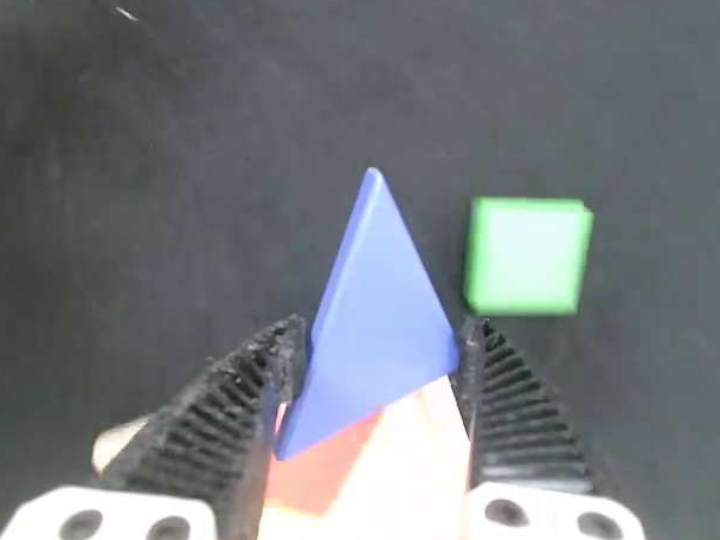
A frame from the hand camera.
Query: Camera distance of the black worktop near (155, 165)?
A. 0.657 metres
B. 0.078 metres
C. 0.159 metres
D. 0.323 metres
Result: C
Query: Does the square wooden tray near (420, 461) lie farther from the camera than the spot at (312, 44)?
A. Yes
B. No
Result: A
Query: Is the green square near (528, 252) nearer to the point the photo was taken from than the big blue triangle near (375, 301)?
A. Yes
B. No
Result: B
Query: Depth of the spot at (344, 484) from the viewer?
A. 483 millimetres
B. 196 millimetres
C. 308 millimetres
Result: B
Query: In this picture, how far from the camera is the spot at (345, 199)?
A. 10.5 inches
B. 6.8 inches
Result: B
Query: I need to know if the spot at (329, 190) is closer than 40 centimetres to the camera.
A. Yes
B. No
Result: A
